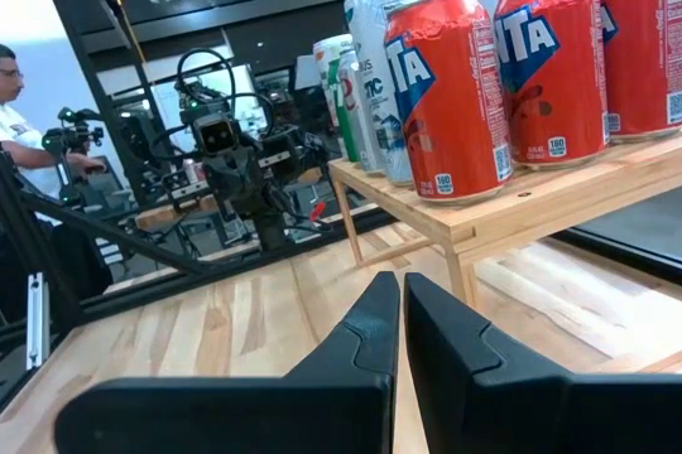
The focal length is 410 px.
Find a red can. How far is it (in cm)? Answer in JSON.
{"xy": [440, 39], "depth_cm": 23.6}
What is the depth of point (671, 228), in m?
1.891
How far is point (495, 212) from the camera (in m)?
0.237
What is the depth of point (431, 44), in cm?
23.8
